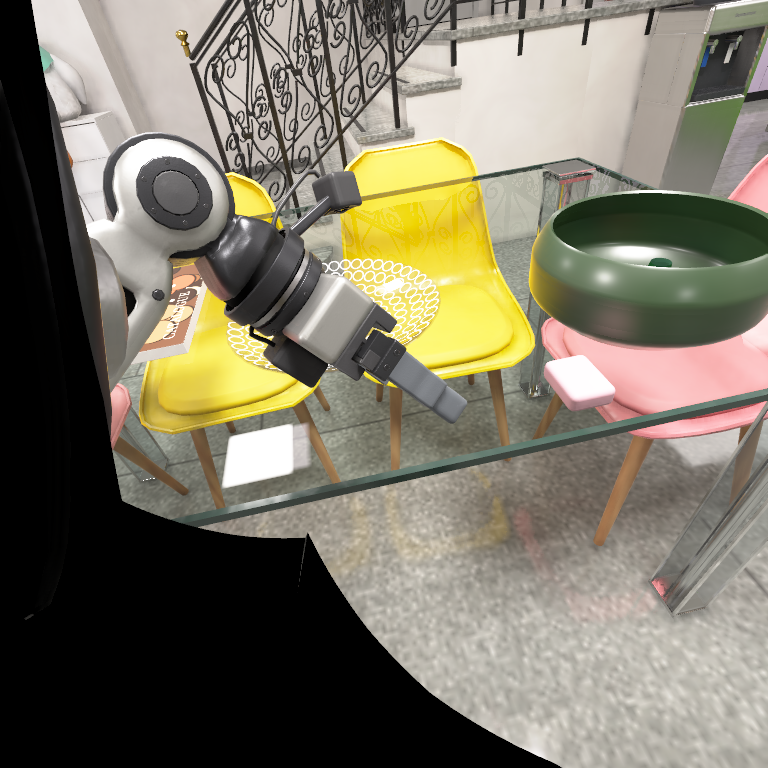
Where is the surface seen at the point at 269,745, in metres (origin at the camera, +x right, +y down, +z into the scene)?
(-0.005, 0.016, 0.019)

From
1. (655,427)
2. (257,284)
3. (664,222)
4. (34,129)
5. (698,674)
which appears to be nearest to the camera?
(34,129)

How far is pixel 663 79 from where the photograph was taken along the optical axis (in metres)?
1.947

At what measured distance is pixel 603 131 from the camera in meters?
2.231

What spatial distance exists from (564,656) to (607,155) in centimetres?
248.1

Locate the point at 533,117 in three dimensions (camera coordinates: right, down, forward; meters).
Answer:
(0.762, -1.359, 2.128)

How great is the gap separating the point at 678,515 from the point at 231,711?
138.8 centimetres

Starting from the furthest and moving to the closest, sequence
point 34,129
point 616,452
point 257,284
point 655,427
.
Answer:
point 616,452 → point 655,427 → point 257,284 → point 34,129

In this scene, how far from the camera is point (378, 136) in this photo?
2043 mm

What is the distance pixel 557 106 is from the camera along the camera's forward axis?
2116 millimetres

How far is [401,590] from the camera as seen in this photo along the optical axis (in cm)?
104.9

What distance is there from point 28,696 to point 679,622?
1.233 m

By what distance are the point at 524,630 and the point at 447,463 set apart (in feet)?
2.546

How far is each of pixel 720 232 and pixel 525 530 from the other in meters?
0.834

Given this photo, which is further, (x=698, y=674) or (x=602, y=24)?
(x=602, y=24)

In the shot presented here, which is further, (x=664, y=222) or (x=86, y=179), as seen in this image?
(x=86, y=179)

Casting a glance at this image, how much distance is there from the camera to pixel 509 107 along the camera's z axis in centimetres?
208.1

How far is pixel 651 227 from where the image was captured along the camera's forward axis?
605 mm

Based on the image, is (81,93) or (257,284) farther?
(81,93)

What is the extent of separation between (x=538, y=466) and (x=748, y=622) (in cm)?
55.8

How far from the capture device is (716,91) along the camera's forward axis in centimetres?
185.0

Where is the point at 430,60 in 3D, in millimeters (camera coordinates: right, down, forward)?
(251, -1748, 2255)

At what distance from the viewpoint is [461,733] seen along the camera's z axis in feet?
0.051
